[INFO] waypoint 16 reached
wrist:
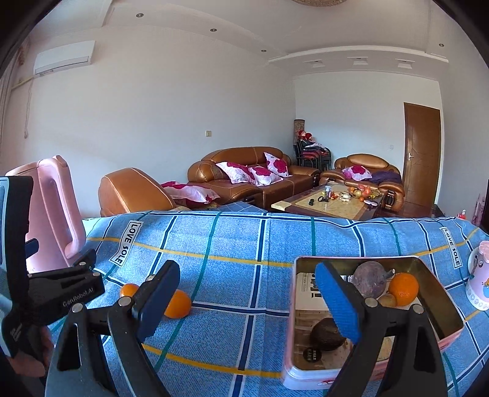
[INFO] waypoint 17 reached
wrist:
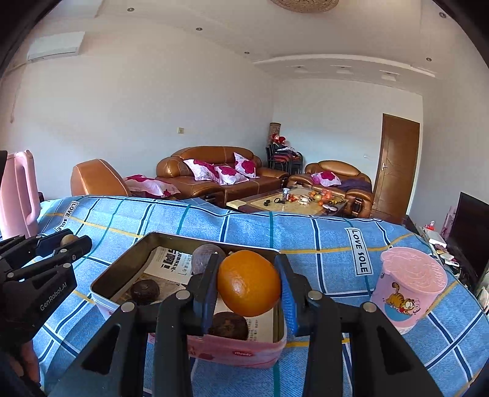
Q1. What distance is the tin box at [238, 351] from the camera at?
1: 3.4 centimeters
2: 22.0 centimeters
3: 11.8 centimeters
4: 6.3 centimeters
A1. 3

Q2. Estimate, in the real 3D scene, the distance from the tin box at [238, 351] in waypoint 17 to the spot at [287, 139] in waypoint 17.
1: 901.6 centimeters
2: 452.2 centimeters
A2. 2

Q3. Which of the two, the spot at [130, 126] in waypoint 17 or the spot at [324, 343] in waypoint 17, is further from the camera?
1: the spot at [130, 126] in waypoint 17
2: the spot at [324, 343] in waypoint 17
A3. 1

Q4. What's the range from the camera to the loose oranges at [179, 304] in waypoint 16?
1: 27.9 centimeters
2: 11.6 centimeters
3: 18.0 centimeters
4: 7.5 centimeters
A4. 3

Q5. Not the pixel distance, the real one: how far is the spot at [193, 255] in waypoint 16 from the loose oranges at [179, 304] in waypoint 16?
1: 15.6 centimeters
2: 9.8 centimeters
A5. 2

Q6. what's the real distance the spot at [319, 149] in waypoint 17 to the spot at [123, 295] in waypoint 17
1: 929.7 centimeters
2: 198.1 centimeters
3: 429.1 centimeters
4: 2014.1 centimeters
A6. 3

